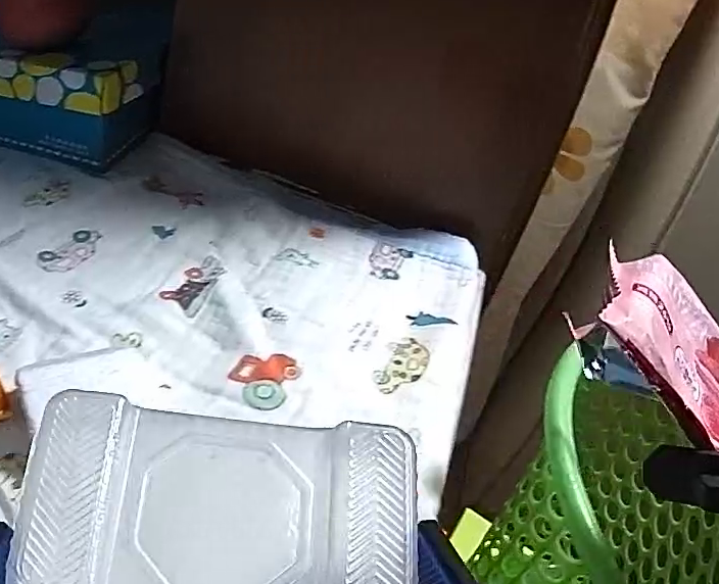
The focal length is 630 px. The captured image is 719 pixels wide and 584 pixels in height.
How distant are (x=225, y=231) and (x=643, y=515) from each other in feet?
1.284

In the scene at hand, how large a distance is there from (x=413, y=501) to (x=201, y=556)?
41 millimetres

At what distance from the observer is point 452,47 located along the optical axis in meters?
0.421

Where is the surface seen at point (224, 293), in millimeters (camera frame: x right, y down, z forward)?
(-81, 1, 374)

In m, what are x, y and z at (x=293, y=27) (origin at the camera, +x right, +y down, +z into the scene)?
(-0.040, -0.198, 0.440)

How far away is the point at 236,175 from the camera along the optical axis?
0.486 metres

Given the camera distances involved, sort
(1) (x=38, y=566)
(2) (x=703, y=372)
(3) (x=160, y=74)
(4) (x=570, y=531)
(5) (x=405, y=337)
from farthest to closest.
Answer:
1. (3) (x=160, y=74)
2. (5) (x=405, y=337)
3. (4) (x=570, y=531)
4. (2) (x=703, y=372)
5. (1) (x=38, y=566)

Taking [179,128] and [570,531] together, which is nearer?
[570,531]

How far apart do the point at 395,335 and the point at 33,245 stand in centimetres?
24.0

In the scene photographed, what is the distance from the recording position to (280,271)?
1.334 ft

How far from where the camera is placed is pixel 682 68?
702mm

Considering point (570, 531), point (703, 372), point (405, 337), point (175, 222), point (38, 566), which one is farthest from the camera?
point (175, 222)

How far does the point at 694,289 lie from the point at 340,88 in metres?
0.494

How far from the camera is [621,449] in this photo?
0.432 meters

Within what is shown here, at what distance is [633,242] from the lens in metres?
0.750

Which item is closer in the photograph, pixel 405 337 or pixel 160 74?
pixel 405 337

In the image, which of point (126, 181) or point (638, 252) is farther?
point (638, 252)

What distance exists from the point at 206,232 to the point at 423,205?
0.558 feet

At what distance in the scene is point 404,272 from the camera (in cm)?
44.3

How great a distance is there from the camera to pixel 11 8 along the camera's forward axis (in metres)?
0.398

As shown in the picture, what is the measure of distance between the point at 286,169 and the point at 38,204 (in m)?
0.197

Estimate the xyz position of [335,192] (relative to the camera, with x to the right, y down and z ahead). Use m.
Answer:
(-0.018, -0.080, 0.504)

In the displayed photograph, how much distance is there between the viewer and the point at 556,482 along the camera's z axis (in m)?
0.263
